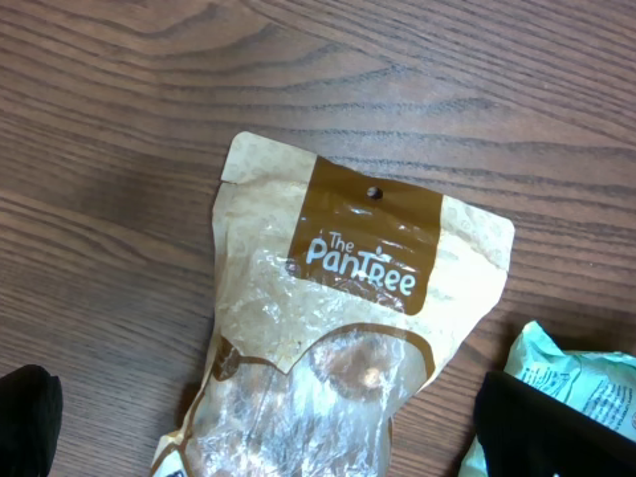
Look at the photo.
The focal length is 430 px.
forward distance from fingertips along the tool axis to the packet seen at (x=604, y=383):
0.092 metres
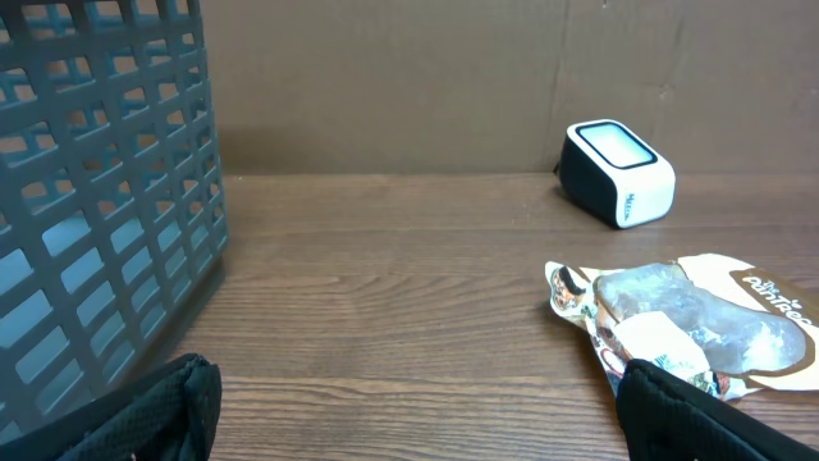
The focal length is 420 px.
forward distance from fingertips along the tool axis to the packet seen at (x=698, y=314):
0.174 metres
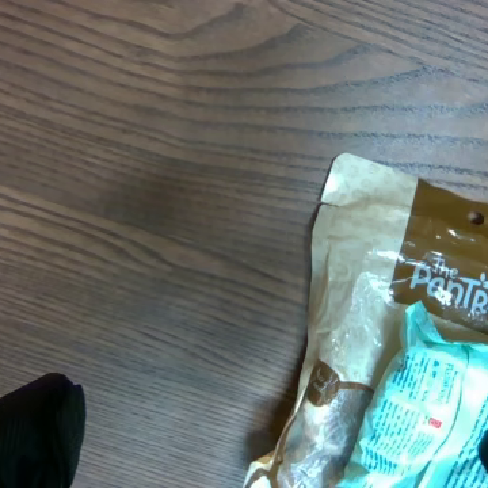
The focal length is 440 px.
forward distance from fingertips along the tool axis to the snack bag seen at (x=443, y=395):
0.071 metres
